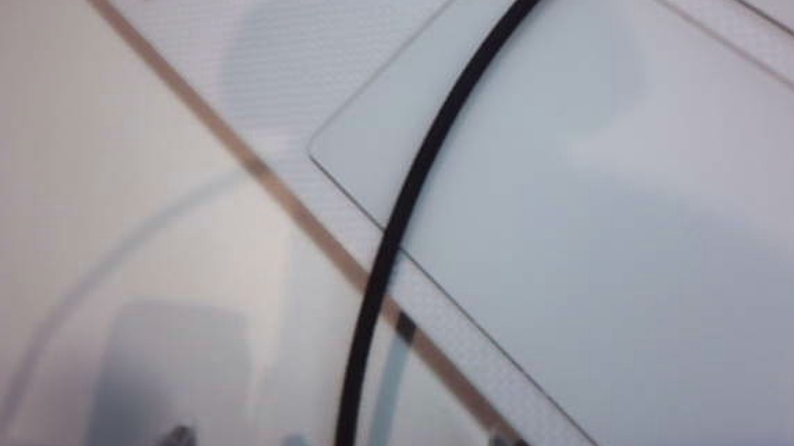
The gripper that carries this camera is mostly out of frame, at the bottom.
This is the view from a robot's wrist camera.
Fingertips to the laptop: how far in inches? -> 2.1 inches
